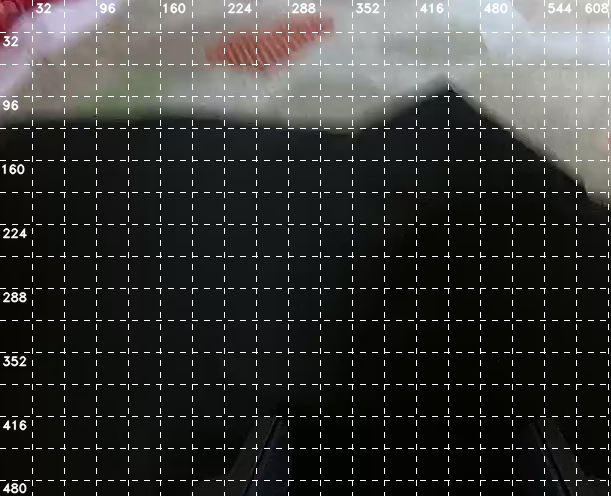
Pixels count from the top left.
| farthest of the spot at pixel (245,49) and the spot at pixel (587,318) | the spot at pixel (245,49) |
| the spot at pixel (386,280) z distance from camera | 0.158 metres |
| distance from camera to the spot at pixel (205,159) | 0.215 metres |
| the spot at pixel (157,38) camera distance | 0.444 metres |
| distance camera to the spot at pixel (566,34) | 0.286 metres |
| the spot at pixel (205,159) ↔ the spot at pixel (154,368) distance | 0.089 metres |
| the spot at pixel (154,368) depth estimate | 0.159 metres |
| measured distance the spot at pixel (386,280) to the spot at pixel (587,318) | 0.058 metres |
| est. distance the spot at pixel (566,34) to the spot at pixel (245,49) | 0.214 metres |
